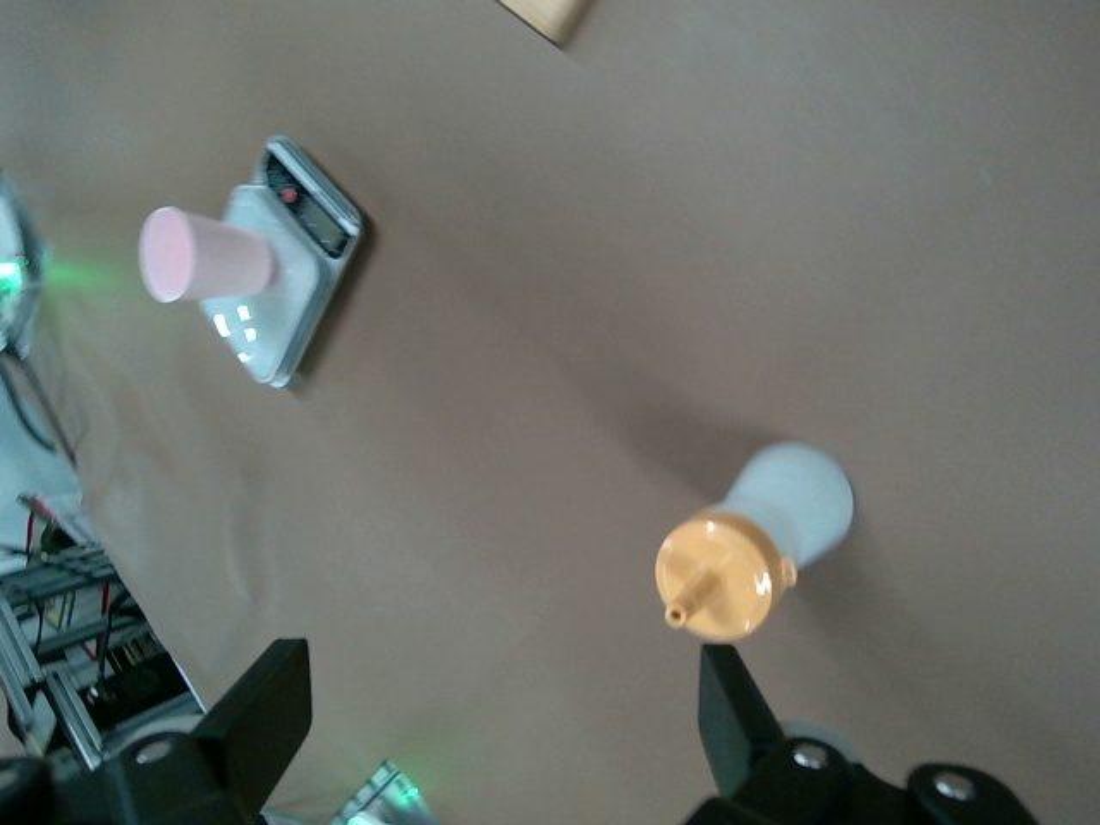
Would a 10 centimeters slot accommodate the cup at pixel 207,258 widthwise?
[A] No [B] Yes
[B]
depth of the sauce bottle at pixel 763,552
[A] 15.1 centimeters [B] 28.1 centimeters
[B]
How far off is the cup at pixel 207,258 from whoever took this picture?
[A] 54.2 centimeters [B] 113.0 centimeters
[A]
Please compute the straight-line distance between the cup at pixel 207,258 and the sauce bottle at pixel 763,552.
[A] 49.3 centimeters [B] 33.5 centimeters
[A]
